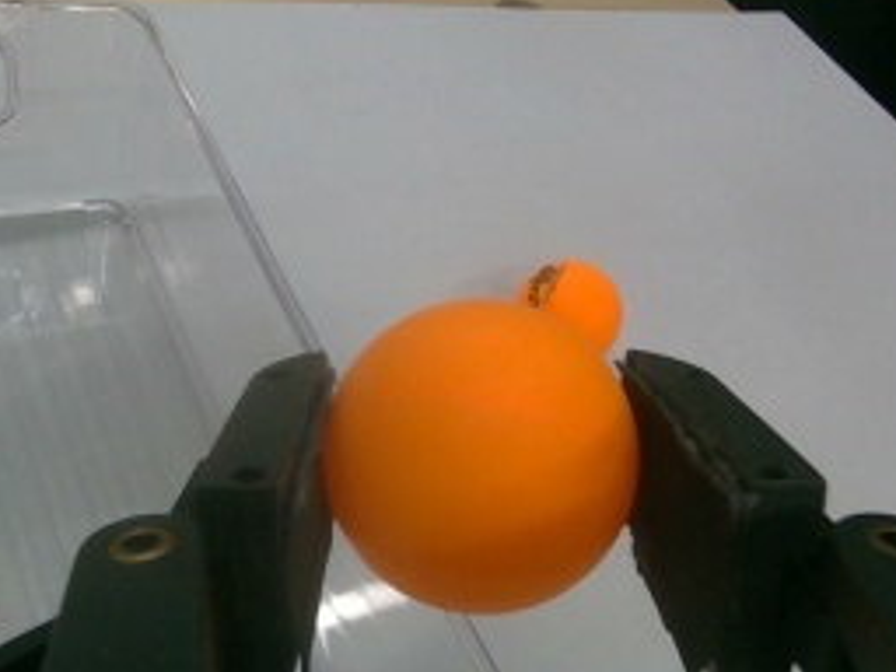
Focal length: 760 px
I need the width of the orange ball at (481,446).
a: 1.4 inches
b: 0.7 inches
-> a: 1.4 inches
